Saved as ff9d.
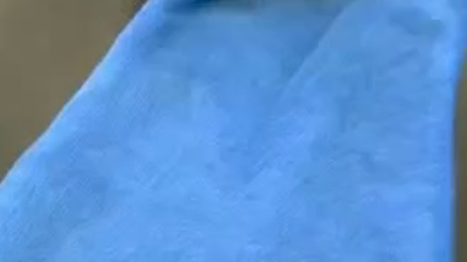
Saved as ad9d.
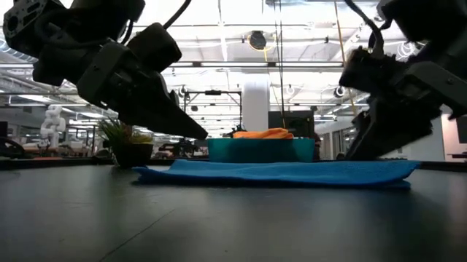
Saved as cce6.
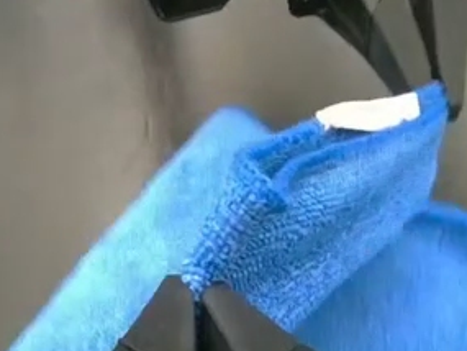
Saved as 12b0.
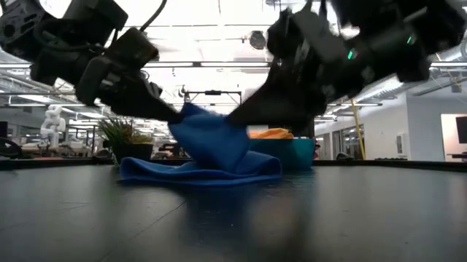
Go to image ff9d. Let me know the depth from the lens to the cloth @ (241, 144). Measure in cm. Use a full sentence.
From the look of it, the cloth @ (241, 144) is 19.7 centimetres from the camera.

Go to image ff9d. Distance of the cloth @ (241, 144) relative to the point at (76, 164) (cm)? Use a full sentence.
Measured in 3D, the distance from the point at (76, 164) to the cloth @ (241, 144) is 5.4 centimetres.

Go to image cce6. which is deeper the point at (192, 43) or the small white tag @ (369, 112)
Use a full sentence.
In terms of distance to the camera, between the point at (192, 43) and the small white tag @ (369, 112) the larger belongs to the point at (192, 43).

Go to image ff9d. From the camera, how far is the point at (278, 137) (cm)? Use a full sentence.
The photo places the point at (278, 137) at a depth of 19.8 centimetres.

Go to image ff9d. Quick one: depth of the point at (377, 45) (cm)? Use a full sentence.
From the look of it, the point at (377, 45) is 22.7 centimetres from the camera.

